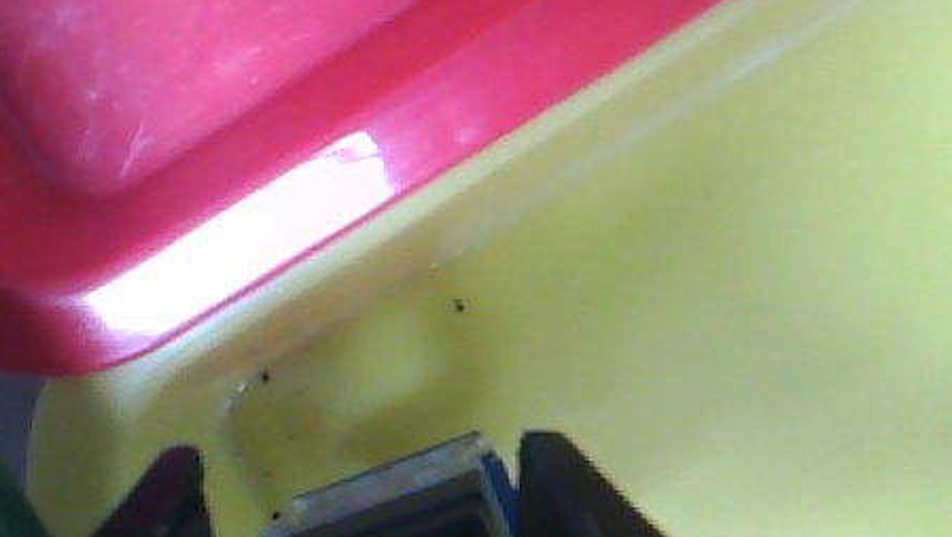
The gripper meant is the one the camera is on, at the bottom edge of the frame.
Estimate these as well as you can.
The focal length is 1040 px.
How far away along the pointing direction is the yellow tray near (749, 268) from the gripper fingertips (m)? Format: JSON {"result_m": 0.062}
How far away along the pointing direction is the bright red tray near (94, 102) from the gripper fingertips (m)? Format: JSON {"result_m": 0.074}
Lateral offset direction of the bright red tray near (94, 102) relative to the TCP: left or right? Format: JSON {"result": "left"}
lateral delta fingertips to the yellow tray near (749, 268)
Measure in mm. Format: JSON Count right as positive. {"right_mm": 61}
